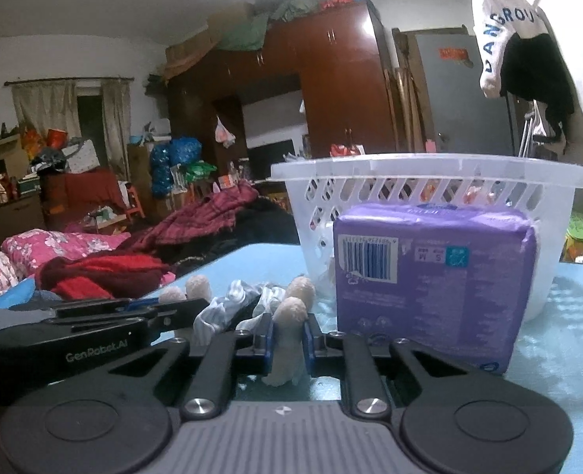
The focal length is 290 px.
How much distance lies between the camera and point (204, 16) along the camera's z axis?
9.697 feet

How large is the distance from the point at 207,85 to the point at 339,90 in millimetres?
1591

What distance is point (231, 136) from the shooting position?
319.4 centimetres

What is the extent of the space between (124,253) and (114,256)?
101 mm

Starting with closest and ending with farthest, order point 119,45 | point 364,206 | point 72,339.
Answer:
1. point 72,339
2. point 364,206
3. point 119,45

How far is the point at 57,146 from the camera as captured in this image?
2.206 m

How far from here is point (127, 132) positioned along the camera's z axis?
10.694 feet

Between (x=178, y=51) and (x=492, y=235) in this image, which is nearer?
(x=492, y=235)

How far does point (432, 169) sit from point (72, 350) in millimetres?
229

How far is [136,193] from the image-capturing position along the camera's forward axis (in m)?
3.308

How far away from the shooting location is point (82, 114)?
2.715 metres

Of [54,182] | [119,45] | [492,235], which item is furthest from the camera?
[119,45]

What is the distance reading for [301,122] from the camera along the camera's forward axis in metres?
3.030

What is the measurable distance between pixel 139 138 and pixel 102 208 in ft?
3.912

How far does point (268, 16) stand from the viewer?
2.332 meters

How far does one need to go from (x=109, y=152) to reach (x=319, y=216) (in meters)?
3.787

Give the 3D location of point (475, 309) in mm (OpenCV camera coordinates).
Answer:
(97, 37, 129)

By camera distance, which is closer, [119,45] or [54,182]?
[54,182]

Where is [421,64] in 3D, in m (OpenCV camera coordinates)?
(1.161, -1.560, 2.121)

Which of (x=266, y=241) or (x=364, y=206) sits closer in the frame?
(x=364, y=206)

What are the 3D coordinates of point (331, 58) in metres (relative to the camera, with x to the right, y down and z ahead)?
(0.354, -1.566, 2.214)

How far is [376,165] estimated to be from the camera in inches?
7.96

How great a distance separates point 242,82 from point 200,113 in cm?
69.2
